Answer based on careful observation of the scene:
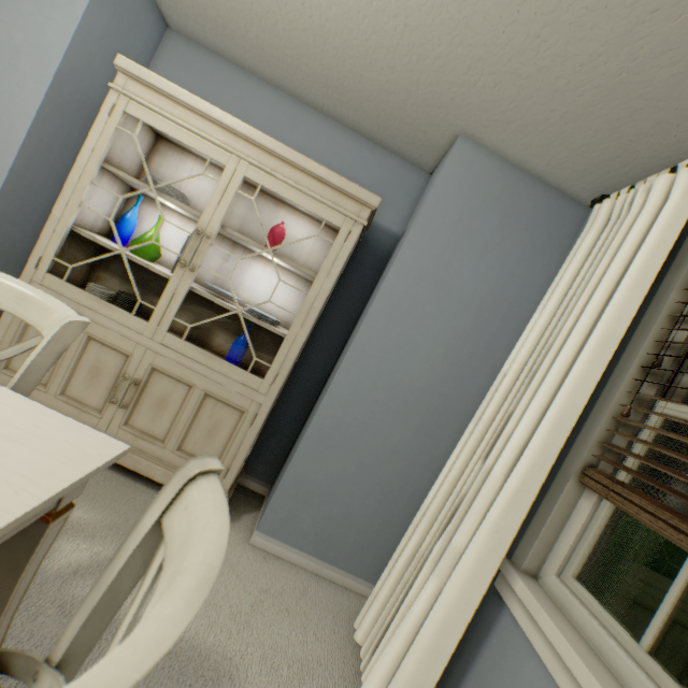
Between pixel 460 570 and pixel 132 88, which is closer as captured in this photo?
pixel 460 570

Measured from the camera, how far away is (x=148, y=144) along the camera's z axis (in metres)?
2.11

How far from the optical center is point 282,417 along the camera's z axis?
2.40m

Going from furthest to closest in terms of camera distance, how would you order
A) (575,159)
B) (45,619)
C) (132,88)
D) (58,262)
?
(58,262) → (132,88) → (575,159) → (45,619)

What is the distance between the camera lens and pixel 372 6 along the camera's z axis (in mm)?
1392

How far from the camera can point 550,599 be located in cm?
111

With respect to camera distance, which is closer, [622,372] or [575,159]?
[622,372]

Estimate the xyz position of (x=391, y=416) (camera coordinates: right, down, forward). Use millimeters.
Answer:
(265, 402, 1907)

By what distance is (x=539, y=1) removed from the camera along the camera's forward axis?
43.2 inches

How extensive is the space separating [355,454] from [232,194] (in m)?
1.55

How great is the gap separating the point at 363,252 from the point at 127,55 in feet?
5.94

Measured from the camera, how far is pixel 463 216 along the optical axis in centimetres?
186

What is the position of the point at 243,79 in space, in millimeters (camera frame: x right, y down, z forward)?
(-659, -1736, 2254)

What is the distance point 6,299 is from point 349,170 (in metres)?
1.96

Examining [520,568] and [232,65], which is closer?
[520,568]

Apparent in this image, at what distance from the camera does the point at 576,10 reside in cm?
107

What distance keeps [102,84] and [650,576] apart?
1050 centimetres

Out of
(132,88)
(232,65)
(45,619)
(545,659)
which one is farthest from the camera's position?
(232,65)

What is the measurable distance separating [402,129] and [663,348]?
1715 millimetres

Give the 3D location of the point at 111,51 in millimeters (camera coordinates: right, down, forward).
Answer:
(-1308, -1647, 1934)

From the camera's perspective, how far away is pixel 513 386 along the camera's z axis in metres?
1.46

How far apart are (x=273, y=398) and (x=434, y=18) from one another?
1.80m

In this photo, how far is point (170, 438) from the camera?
1.88 m
